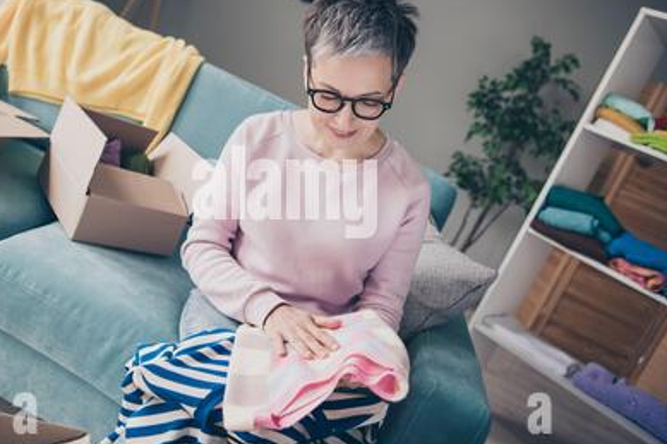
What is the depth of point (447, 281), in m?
1.317
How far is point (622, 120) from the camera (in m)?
2.227
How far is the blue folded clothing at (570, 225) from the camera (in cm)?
227.0
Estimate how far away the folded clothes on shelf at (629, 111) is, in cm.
221.9
